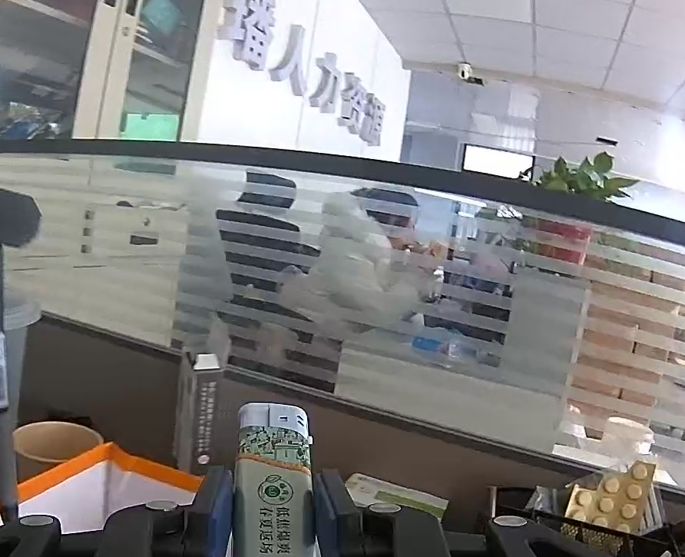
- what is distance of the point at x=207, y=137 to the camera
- About 236.8 centimetres
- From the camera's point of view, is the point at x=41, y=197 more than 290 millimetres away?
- Yes
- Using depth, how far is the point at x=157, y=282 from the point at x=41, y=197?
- About 21.5 centimetres
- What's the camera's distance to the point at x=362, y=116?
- About 409.2 centimetres
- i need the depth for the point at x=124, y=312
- About 60.1 centimetres
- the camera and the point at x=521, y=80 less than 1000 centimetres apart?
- Yes
